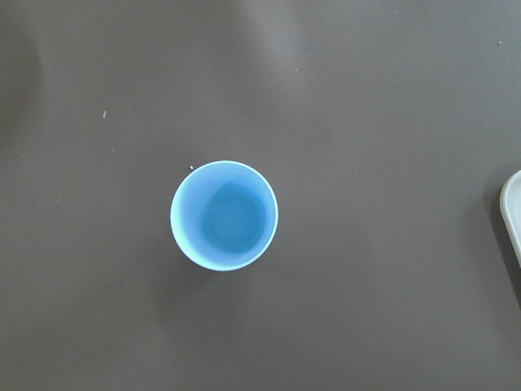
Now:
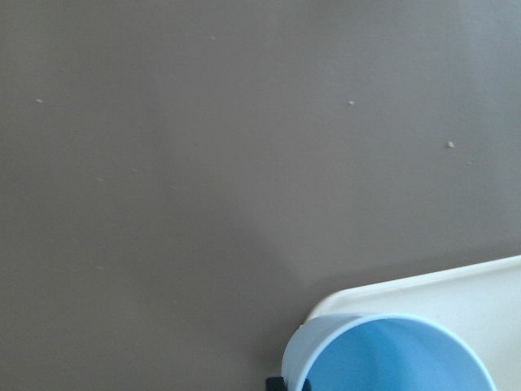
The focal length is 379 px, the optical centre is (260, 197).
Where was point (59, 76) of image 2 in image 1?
[385, 71]
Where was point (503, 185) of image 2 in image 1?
out of view
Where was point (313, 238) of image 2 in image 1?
out of view
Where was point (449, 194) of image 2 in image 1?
out of view
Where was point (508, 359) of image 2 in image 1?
out of view
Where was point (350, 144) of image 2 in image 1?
out of view
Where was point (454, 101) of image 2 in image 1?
out of view
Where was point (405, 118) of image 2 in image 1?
out of view
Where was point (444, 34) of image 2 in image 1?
out of view
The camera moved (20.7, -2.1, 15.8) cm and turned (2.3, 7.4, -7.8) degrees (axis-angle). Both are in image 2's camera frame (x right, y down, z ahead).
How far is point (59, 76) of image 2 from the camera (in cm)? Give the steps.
Match in image 1: (385, 71)
Lens distortion: small
Corrected for the turn = (385, 71) rotated by (-2.3, -7.4, 7.8) degrees = (346, 106)
Parallax in x = 346 - 59 = 287 px
Pixels from centre = 346 - 260 = 86 px
Depth = (focal length * move right - pixels from centre * move ahead) / parallax = (379 * 20.7 - 86 * 15.8) / 287 = (7845.3 - 1358.8) / 287 = 6486.5 / 287 = 22.6 cm
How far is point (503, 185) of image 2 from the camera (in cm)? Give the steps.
Match in image 1: out of view, so can't triangulate
Estimated depth ≈ 25.6 cm
